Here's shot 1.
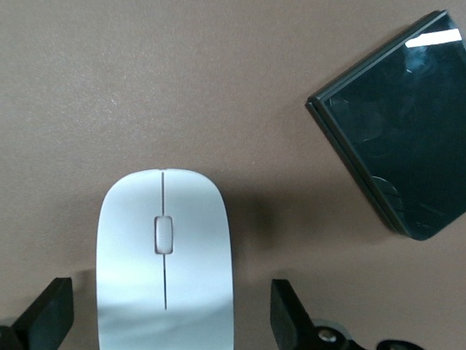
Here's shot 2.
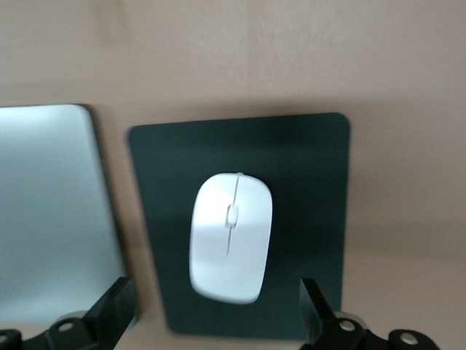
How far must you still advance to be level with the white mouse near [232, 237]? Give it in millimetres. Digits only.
57
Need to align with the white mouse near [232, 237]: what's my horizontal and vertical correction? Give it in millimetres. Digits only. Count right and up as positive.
+8, +11
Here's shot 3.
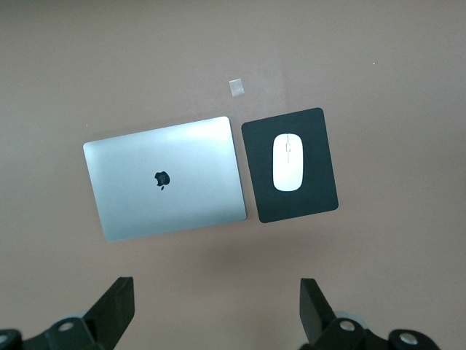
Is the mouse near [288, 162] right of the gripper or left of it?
right
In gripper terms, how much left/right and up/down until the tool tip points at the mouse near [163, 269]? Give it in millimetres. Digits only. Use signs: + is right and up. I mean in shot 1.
-3, +17
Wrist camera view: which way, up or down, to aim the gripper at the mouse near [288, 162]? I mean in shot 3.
up
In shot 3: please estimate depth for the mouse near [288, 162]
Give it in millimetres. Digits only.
561
